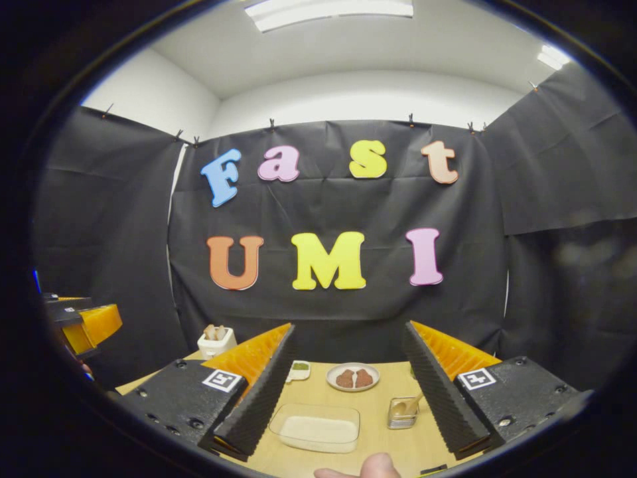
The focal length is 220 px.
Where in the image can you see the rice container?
(318, 427)

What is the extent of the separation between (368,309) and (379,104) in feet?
5.41

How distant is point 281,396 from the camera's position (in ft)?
1.76

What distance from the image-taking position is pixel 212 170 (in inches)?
44.32

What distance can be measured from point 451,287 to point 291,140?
4.122 ft

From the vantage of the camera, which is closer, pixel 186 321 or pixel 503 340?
pixel 503 340

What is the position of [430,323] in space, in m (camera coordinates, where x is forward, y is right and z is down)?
(0.845, 0.524, 0.465)

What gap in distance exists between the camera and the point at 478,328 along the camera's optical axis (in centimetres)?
75.8

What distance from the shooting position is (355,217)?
1018 millimetres

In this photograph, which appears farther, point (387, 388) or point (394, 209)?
point (394, 209)

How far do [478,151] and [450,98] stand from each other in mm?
931

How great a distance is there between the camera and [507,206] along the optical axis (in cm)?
78.2

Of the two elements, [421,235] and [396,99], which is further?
[396,99]

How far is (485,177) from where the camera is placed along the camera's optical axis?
2.960 feet

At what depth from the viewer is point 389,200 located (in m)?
1.01

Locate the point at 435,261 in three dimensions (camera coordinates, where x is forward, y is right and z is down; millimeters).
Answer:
(895, 551, 120)

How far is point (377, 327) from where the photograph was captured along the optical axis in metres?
0.90

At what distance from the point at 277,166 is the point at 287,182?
138 mm
